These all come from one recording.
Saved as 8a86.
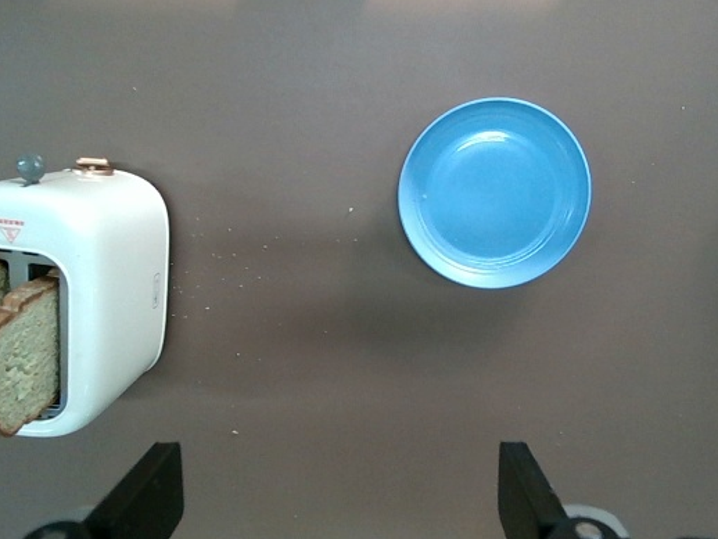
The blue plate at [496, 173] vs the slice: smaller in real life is the slice.
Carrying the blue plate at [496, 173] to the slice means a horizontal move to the left in the frame.
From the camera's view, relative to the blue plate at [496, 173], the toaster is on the left.
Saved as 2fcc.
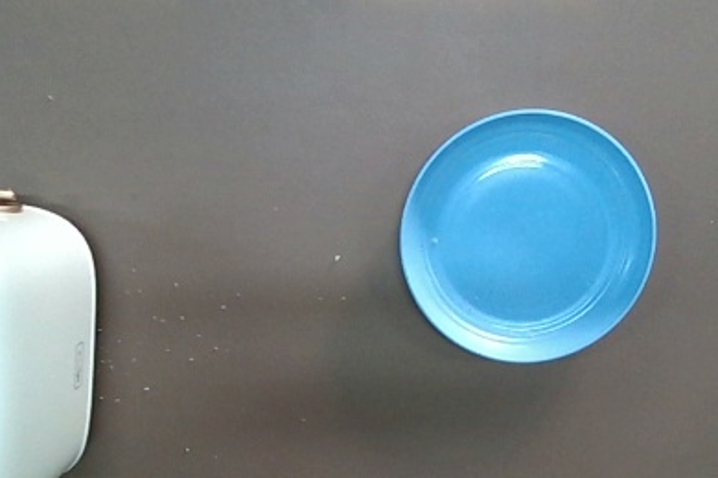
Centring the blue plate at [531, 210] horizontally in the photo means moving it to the left.
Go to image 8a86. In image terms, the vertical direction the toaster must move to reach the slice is down.
